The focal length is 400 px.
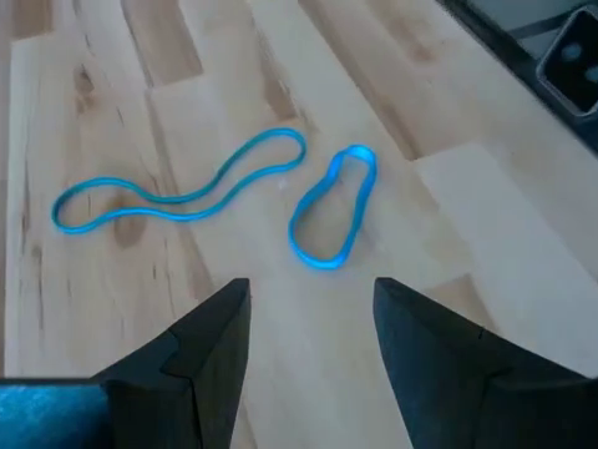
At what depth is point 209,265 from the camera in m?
0.196

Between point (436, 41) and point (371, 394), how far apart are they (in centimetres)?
23.4

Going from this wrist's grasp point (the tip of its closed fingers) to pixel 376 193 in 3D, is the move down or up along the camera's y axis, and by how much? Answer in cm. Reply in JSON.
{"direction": "up", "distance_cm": 3.6}

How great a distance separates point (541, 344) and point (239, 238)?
142 millimetres

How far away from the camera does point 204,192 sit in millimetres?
217

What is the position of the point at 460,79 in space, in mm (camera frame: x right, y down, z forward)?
(101, -91, 258)

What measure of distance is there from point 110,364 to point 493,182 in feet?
0.680

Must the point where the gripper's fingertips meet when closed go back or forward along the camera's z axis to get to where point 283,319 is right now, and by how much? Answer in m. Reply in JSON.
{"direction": "forward", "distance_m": 0.071}

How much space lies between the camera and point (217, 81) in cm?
26.6

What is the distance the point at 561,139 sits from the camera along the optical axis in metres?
0.230

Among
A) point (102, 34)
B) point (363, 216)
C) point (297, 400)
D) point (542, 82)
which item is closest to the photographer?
point (297, 400)

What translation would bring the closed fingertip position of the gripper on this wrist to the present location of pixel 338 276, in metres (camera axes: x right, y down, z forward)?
(0.013, 0.004, 0.081)

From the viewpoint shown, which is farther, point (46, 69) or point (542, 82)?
point (46, 69)

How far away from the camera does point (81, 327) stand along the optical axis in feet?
0.593

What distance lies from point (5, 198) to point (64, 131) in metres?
0.055

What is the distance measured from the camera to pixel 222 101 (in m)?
0.256

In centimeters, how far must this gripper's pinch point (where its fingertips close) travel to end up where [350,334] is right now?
7.4

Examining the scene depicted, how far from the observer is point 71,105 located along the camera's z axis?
0.260 meters

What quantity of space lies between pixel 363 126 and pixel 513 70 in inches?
4.20

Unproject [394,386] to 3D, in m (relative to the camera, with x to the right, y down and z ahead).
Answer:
(0.022, 0.037, 0.094)

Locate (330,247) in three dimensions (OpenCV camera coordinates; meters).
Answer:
(0.015, 0.011, 0.199)

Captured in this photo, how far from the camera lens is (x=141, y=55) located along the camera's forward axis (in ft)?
0.931

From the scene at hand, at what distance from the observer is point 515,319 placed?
178mm

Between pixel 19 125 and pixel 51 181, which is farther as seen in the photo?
pixel 19 125

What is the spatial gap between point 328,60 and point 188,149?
11.3cm

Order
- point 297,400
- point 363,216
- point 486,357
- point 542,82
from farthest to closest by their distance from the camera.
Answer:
point 542,82 > point 363,216 > point 297,400 > point 486,357

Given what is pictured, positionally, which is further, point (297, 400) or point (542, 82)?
point (542, 82)
